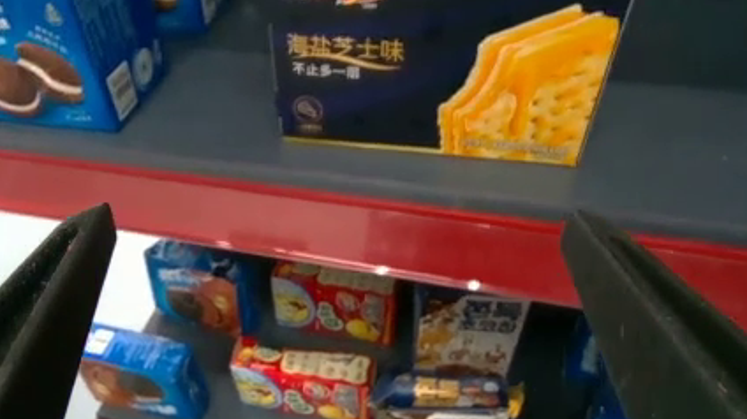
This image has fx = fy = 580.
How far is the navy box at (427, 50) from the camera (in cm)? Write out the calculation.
True size ≈ 15.5 cm
Edge pixels: (272, 50), (613, 50)
Apparent size = 613 - 272 = 341 px
Distance from the camera = focal length × true size / apparent size = 580 × 15.5 / 341 = 26.4 cm
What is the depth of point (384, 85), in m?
0.286
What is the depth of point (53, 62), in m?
0.316
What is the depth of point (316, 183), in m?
0.297
